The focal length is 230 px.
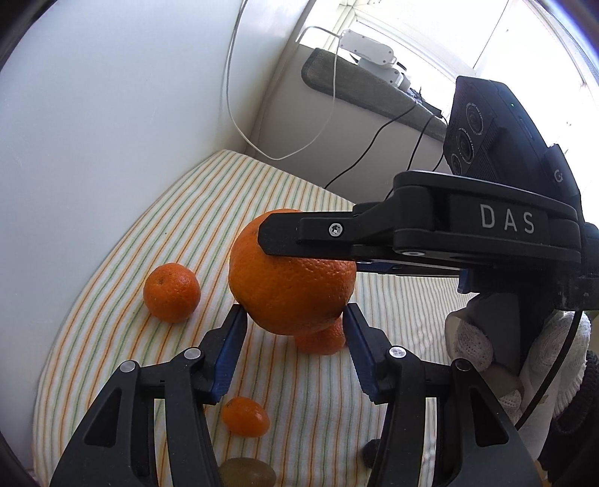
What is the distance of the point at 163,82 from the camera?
0.112 meters

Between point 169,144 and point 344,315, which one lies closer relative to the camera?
point 344,315

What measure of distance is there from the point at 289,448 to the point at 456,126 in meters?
0.222

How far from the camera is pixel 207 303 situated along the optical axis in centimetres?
15.8

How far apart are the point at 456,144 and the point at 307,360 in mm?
179

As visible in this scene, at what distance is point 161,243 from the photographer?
0.559ft

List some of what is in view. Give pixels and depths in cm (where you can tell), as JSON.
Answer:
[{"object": "striped cloth", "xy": [124, 300], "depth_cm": 12.8}, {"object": "big orange", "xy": [292, 285], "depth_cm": 10.2}, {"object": "mandarin", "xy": [172, 292], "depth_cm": 12.4}, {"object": "green grape", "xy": [247, 472]}, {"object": "white wall panel", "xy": [94, 131]}]

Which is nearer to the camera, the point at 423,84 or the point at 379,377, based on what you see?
the point at 379,377

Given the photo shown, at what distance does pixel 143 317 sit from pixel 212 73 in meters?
0.221

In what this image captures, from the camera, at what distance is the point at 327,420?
0.128 metres

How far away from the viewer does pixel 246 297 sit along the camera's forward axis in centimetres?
11.0

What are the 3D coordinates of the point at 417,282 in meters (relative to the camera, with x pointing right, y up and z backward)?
(0.162, -0.043, -0.276)

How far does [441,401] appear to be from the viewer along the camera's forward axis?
5.6 centimetres

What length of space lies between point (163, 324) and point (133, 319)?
0.073 ft

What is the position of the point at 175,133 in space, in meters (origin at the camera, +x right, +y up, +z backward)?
(-0.110, 0.107, -0.171)

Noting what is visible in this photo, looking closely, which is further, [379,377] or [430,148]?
[430,148]

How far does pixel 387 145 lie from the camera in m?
0.383

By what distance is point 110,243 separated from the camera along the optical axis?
5.60 inches
